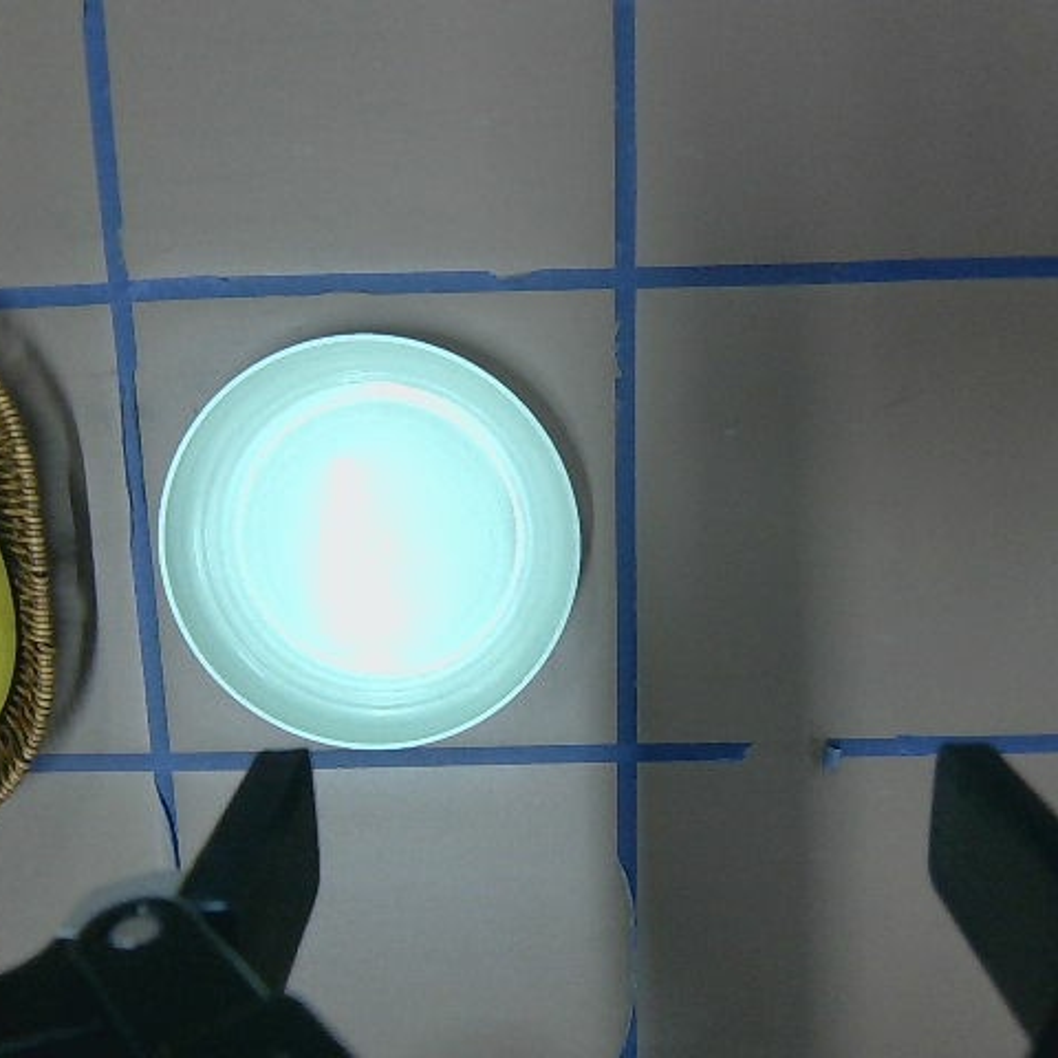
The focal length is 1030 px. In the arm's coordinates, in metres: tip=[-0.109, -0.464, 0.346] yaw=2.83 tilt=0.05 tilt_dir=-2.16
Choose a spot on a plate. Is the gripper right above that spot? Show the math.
Plate: pixel (371, 523)
Spot straight below the gripper: (578, 494)
Gap right in the picture ~ -0.100 m
Gap up in the picture ~ -0.011 m
Picture right, in the arm's axes = (cos(yaw), sin(yaw)) = (cos(2.83), sin(2.83)) = (-0.952, 0.307)
Picture up, in the arm's axes = (-sin(yaw), cos(yaw)) = (-0.307, -0.952)
Move = gap right * picture right + gap up * picture up = -0.100 * (-0.952, 0.307) + (-0.011) * (-0.307, -0.952) = (0.099, -0.020) m
New position = tip + move = (-0.109, -0.464) + (0.099, -0.020) = (-0.010, -0.484) m
Distance to move = sqrt(0.099**2 + (-0.020)**2) = 0.101 m
Lined up (within 0.02 m)? 0.101 >= 0.02, so no
